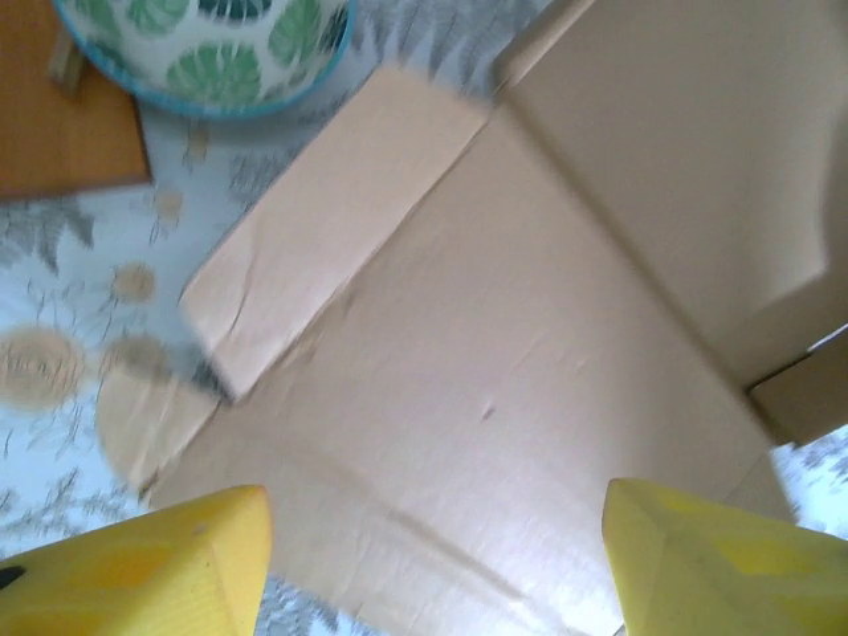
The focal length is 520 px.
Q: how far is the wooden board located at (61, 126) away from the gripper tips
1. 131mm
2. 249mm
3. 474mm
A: 2
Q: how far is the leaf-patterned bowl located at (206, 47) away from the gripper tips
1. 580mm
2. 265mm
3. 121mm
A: 2
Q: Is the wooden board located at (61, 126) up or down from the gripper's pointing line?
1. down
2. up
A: 2
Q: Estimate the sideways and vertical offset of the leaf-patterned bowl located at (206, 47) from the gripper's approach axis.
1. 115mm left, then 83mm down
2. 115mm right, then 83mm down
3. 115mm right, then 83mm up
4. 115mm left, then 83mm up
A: 4
